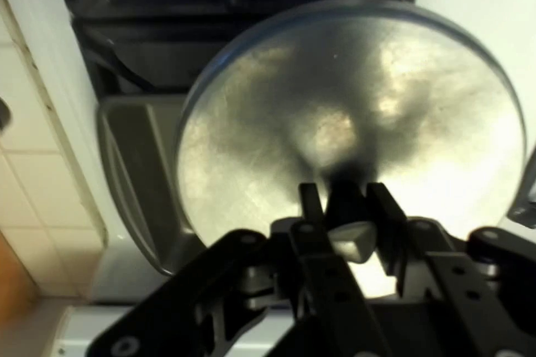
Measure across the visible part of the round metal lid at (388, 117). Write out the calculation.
Physical size ≈ 12.8 cm
Edge pixels: (181, 124), (520, 114)
Size in the image = √((520 − 181)² + (124 − 114)²) = 339 px
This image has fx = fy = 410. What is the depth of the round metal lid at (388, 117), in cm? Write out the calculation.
Distance = focal length × physical size ÷ size in the image = 410 × 12.8 ÷ 339 = 15.5 cm
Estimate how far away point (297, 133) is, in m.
0.156
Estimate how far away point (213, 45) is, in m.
0.330
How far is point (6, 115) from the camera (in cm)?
37.3
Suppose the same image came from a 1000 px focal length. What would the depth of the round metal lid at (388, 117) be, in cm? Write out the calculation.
Distance = focal length × physical size ÷ size in the image = 1000 × 12.8 ÷ 339 = 37.8 cm
